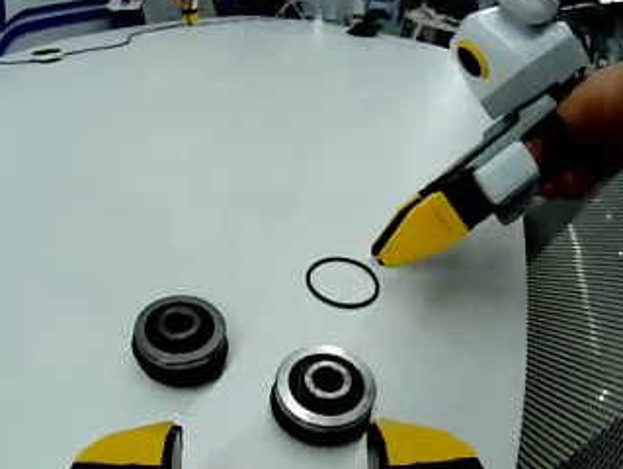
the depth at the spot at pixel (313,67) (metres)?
0.756 m.
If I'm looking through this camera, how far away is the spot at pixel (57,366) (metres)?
0.161 m.
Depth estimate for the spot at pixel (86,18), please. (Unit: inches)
82.0 in.
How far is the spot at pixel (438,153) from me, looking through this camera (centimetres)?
44.4 cm.
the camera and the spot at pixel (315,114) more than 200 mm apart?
Yep.
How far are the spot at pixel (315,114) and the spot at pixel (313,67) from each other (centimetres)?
31.1 cm.
